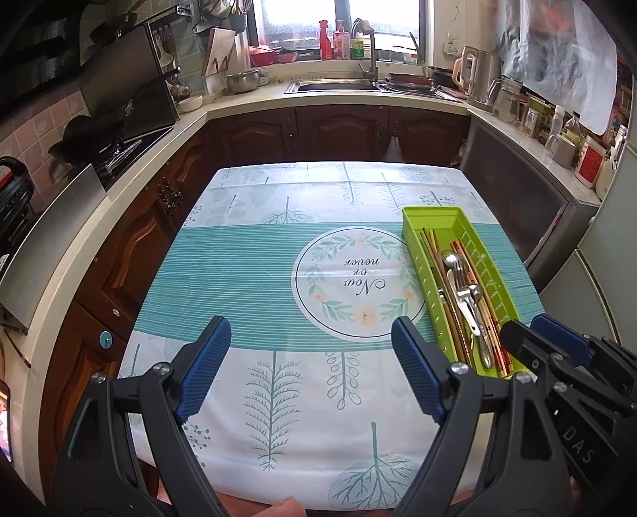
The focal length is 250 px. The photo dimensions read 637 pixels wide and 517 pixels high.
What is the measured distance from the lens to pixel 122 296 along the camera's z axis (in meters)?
0.415

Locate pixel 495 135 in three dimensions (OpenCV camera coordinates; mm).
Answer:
(655, -407, 616)

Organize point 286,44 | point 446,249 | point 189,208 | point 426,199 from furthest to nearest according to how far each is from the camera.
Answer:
point 286,44 → point 189,208 → point 426,199 → point 446,249

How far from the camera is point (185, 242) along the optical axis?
418mm

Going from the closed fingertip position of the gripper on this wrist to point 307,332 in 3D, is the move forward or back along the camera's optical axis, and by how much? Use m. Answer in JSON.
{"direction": "forward", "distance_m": 0.161}

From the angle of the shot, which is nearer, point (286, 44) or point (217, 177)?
point (217, 177)

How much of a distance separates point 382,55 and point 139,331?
163.6 centimetres

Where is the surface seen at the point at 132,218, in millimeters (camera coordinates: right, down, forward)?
(-418, -73, 457)

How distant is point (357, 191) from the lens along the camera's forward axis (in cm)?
49.5

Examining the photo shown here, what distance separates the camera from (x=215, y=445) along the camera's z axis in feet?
0.627

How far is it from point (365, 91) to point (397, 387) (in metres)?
0.976

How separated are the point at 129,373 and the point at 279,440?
22.9 centimetres

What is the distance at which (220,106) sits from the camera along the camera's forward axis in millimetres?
798

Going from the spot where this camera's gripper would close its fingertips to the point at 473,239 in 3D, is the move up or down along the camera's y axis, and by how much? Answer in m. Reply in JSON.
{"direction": "up", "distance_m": 0.051}

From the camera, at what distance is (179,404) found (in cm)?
6.0

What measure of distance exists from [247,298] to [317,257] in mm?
122

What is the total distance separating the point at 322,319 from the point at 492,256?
1.067 ft

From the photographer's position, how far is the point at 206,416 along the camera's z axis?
0.708 feet

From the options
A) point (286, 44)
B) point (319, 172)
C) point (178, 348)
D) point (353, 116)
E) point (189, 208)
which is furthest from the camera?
point (286, 44)

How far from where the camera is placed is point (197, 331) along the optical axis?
11.62 inches

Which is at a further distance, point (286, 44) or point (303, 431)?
point (286, 44)

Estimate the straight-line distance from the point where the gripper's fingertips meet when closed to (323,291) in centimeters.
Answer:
20.4

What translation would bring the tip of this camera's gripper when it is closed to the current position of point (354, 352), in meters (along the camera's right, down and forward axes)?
(0.051, 0.087, 0.139)

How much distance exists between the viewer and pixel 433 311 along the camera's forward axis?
0.275 meters

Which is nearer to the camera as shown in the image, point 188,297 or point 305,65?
point 188,297

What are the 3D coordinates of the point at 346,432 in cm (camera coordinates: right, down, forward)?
(3.7, 19.3, 20.4)

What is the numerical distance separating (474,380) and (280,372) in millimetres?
237
